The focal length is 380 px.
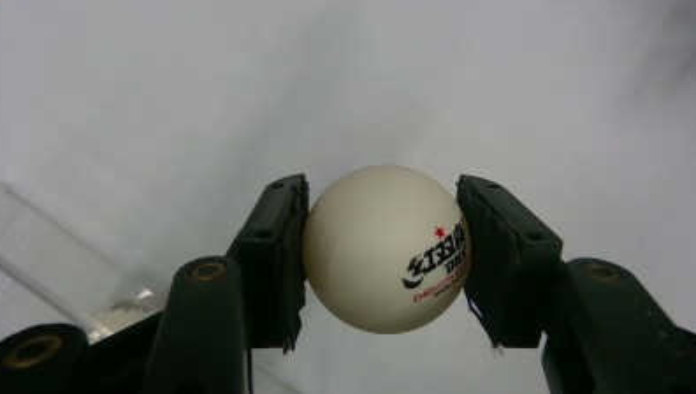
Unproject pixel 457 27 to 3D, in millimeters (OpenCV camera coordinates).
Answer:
(70, -107, 239)

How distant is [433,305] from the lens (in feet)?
0.258

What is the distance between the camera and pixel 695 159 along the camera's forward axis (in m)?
0.226

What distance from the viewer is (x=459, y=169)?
0.230 meters

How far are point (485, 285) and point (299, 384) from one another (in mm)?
171

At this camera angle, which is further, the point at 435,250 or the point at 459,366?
the point at 459,366

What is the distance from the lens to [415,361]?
21.8 cm

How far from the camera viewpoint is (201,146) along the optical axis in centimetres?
23.4

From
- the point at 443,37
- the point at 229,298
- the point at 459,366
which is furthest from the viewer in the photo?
the point at 443,37

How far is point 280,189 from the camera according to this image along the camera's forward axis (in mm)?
96

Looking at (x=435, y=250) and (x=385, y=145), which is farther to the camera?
(x=385, y=145)

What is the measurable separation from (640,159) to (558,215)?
6.1 centimetres

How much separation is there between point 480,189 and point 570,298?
0.035m

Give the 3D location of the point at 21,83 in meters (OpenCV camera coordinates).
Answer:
(-0.211, -0.074, 0.242)

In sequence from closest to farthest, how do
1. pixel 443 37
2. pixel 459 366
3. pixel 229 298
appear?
pixel 229 298 → pixel 459 366 → pixel 443 37

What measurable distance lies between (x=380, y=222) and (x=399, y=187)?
0.011 m

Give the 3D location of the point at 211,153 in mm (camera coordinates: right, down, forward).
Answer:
(-84, -27, 234)

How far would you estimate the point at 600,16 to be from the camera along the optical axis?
0.779ft

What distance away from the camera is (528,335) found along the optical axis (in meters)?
0.076

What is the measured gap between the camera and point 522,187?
227 millimetres

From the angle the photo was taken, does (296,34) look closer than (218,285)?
No

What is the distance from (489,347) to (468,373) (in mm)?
19
